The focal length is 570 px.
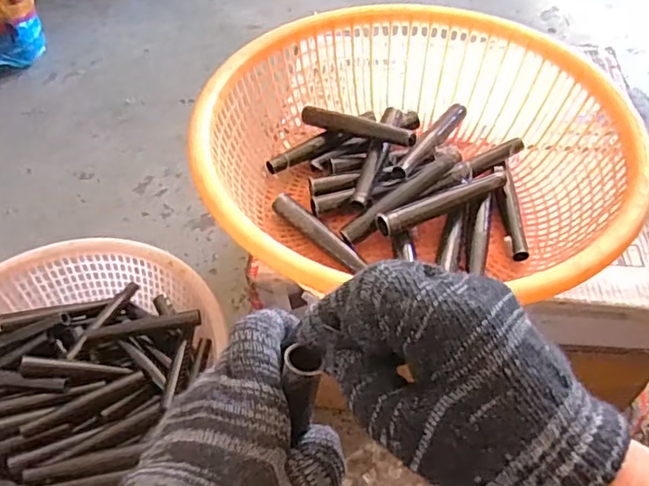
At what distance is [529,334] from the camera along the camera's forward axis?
0.210 meters

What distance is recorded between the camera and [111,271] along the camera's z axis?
836 mm

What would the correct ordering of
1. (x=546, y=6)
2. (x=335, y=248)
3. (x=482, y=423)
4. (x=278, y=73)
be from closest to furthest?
1. (x=482, y=423)
2. (x=335, y=248)
3. (x=278, y=73)
4. (x=546, y=6)

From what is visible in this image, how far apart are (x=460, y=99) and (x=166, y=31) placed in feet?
3.059

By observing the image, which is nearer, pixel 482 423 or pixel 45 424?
pixel 482 423

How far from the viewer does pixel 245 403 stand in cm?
24.7

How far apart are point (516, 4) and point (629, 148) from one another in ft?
3.345

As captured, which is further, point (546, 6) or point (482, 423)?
point (546, 6)

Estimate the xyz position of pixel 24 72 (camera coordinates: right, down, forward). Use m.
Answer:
(-0.658, -0.375, 1.247)

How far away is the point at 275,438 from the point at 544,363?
0.115 meters

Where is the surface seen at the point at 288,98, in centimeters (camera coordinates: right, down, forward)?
(-4.2, -16.6, 65.2)

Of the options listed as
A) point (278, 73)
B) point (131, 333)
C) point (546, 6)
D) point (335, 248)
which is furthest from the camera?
point (546, 6)

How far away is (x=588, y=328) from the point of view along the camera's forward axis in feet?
1.857

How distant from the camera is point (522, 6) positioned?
1.376 metres

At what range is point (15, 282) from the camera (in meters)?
0.805

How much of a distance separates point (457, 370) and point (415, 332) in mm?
20

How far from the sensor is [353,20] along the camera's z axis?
2.112ft

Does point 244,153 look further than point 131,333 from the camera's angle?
No

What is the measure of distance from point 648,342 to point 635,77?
0.881 m

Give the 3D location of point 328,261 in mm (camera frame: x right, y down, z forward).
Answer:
(4, 19, 573)

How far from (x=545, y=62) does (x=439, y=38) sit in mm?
124

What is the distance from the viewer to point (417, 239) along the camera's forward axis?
58.3 cm

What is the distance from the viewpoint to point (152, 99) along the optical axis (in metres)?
1.195
